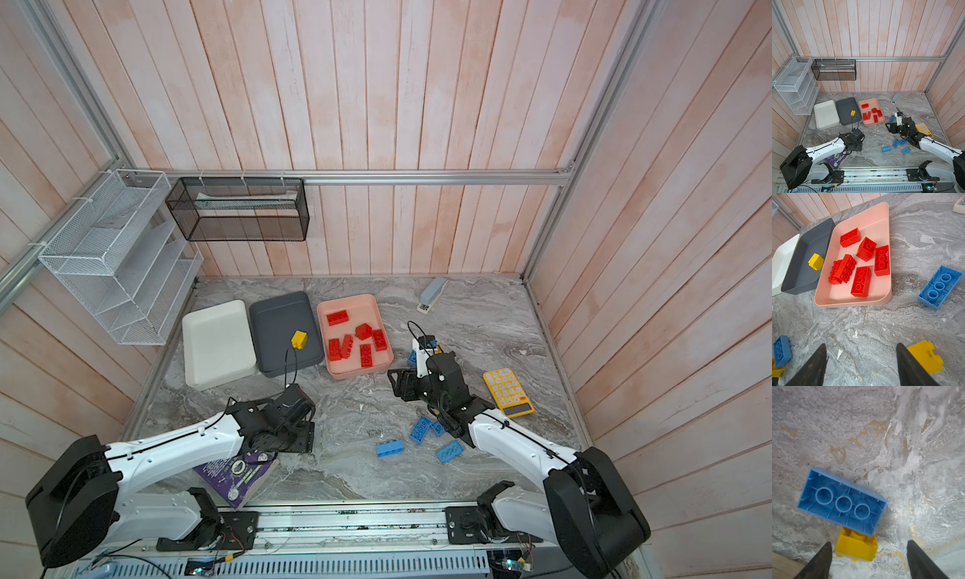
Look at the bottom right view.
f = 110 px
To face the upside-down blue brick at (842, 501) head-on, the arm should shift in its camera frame up.
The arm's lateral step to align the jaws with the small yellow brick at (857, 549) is one centimetre left.
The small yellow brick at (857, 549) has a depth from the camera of nine centimetres.
